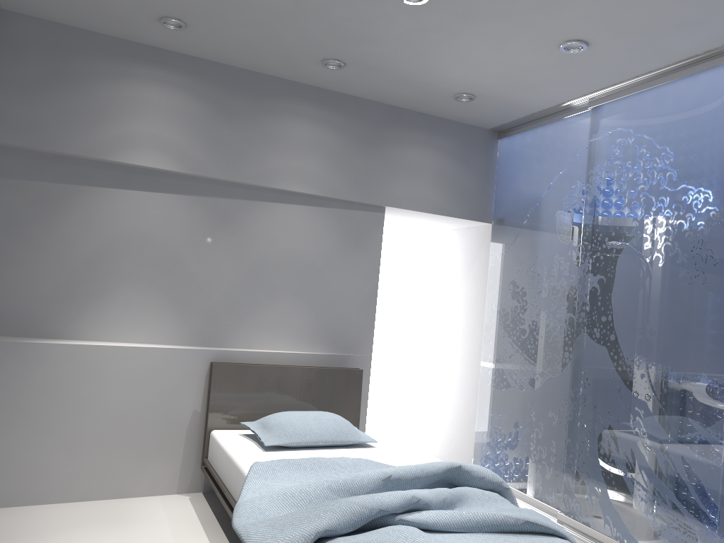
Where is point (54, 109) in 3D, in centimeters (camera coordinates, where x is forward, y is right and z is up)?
(366, -179, 95)

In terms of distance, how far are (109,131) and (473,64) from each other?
2.22 m

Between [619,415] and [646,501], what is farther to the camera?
[619,415]

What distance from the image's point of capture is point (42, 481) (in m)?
3.49

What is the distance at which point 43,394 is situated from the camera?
3.50 metres

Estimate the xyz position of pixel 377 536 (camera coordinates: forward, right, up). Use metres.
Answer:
(2.09, 0.05, -0.88)

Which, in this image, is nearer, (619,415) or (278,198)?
(619,415)

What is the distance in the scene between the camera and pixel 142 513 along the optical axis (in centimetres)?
350

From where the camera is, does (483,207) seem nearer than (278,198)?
No

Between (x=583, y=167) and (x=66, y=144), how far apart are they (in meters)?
3.23

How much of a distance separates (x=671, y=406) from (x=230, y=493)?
235 centimetres

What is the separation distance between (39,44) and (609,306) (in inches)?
145

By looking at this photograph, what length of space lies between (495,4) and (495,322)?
98.7 inches

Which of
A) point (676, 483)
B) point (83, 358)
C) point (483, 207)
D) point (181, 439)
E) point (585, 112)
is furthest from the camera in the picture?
point (483, 207)

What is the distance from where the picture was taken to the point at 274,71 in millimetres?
4139

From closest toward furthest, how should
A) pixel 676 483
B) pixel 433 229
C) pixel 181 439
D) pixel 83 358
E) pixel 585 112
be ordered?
pixel 676 483 < pixel 83 358 < pixel 181 439 < pixel 585 112 < pixel 433 229

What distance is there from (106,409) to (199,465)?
688mm

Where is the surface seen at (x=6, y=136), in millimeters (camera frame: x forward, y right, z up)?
(3547, -2010, 766)

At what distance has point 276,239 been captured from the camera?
4299 mm

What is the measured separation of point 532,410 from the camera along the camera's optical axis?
433 cm

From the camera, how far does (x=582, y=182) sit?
13.5 feet

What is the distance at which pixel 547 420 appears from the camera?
419cm

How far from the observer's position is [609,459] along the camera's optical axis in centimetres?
365
